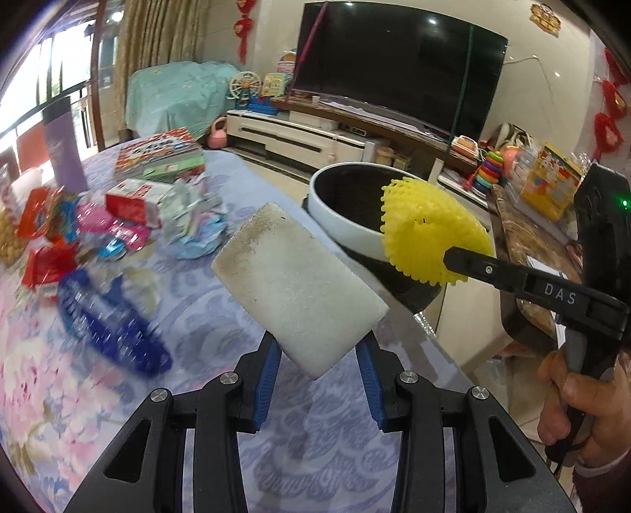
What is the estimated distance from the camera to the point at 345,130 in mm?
1206

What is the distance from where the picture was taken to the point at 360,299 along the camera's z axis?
100mm

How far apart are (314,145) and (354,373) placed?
1.31 m

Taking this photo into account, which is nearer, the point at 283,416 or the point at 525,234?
the point at 283,416

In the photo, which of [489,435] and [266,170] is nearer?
[489,435]

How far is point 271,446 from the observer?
0.12 metres

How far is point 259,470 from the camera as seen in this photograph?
4.05 inches

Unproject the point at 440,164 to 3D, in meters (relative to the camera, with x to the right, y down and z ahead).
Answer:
(0.597, -0.519, 1.008)

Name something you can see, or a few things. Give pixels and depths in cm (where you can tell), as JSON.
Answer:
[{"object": "floral tablecloth", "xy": [205, 328], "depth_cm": 16.1}, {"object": "white foam block", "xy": [300, 284], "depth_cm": 10.4}, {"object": "blue label", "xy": [114, 324], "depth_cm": 13.9}, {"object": "white trash bin", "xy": [343, 221], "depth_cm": 22.3}, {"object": "yellow foam fruit net", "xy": [430, 229]}]

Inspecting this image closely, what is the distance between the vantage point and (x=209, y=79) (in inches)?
49.29

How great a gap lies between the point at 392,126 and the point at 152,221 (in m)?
1.18

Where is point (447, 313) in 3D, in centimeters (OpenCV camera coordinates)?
(47.1, 15.7, 79.6)

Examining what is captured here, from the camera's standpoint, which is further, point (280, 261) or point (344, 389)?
point (344, 389)

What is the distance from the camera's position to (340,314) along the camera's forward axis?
0.10m

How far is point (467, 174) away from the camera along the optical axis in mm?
979

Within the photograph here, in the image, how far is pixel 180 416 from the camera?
6.2cm

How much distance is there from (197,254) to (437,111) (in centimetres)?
132.7

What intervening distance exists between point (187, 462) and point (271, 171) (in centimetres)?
149.1
